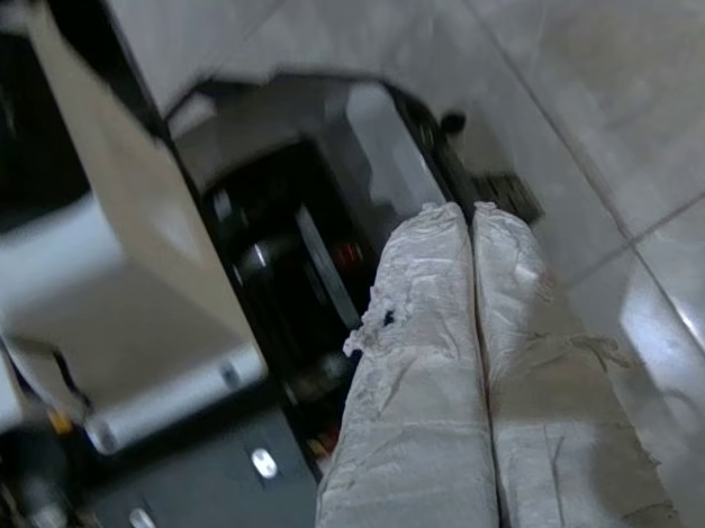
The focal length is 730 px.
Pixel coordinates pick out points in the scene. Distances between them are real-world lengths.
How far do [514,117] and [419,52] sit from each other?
0.160 m

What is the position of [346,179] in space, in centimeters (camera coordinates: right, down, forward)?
(-0.5, -8.2, 71.9)

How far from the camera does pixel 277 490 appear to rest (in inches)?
20.37

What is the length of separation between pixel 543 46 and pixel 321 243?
34.8cm

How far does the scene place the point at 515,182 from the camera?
800 mm

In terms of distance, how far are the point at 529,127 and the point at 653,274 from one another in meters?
0.220

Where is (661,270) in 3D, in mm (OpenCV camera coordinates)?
(327, 7, 751)

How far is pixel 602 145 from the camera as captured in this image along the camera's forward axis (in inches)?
30.92

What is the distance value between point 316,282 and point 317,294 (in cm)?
1.3

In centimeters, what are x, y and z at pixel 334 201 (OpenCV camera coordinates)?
(-1.7, -6.1, 73.2)

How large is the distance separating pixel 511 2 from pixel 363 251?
0.367 m

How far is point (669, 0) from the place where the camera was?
739mm

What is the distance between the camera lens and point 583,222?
80.2 cm

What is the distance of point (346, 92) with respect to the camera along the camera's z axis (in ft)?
2.331

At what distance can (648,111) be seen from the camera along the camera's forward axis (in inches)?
29.76

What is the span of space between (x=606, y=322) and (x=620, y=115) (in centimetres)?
22.8

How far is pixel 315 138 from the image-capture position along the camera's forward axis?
74.2 centimetres

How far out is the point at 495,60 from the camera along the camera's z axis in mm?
861
